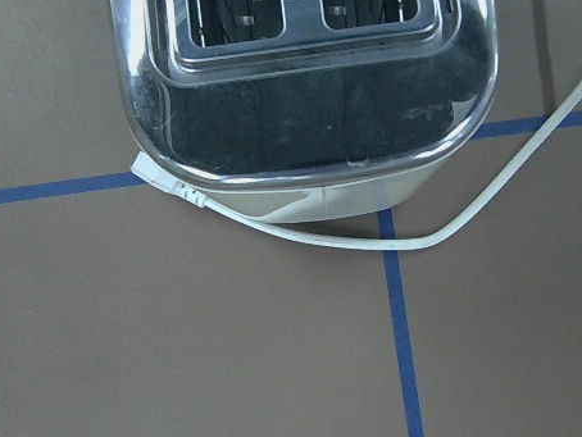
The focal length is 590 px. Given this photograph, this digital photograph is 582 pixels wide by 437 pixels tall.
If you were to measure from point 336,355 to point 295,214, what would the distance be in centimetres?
10.9

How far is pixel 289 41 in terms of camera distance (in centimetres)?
23.0

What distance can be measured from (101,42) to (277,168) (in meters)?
0.262

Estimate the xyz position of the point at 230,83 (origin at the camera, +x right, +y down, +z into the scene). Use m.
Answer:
(-0.023, -0.052, 0.230)

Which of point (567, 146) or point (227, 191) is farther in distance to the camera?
point (567, 146)

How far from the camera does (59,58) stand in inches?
16.97

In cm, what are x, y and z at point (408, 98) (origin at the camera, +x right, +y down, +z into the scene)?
(4.5, -4.6, 22.4)

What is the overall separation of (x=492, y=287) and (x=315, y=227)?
0.125 meters

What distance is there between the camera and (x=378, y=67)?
0.740ft

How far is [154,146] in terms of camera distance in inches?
9.19

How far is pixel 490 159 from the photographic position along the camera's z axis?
39.8cm

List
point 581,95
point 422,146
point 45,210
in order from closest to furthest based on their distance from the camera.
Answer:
point 422,146 < point 581,95 < point 45,210

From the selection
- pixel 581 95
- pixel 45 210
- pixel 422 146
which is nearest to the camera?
pixel 422 146

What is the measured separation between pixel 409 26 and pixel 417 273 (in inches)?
8.12

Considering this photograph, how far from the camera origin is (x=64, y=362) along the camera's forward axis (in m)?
0.410

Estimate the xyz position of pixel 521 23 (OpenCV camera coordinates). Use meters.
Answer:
(0.160, -0.136, 0.407)

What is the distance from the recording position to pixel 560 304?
38.7cm

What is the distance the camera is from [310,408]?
394 mm

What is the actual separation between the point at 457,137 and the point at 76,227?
0.289 metres

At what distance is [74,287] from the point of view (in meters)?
0.415

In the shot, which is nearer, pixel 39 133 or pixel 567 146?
pixel 567 146

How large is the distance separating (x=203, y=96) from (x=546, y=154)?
26.5 cm

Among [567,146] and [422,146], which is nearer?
[422,146]
